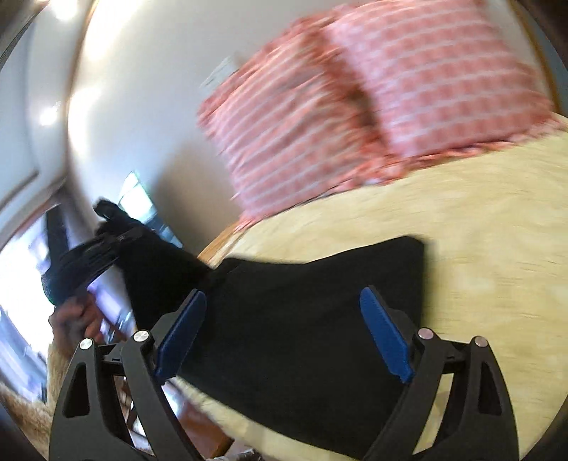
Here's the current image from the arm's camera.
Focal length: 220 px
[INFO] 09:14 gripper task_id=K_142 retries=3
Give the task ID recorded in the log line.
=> K_142
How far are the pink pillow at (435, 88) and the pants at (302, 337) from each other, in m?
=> Roughly 0.432m.
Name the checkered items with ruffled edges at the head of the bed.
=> Pillows
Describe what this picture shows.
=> A gripper with blue-padded fingers is over a bed with a yellowish sheet, where a black piece of clothing lies near pink checkered pillows, and a hand holds another gripper-like device on the left.
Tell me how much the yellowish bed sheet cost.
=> Can't tell from the photo
